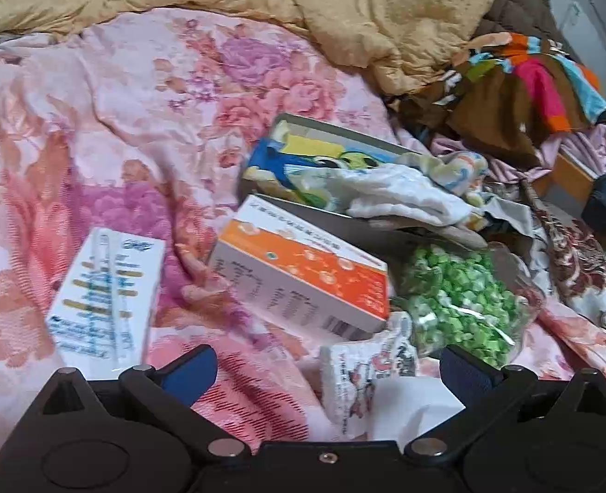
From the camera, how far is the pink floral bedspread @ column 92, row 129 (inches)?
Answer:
11.7 in
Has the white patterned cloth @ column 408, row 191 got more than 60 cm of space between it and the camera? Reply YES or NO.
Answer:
NO
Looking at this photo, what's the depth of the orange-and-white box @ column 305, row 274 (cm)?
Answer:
21.7 cm
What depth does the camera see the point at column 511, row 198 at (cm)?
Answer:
54.5 cm
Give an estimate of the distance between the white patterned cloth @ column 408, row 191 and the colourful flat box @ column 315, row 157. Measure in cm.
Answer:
21.7 cm
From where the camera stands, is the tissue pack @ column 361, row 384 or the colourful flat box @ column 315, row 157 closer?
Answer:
The tissue pack
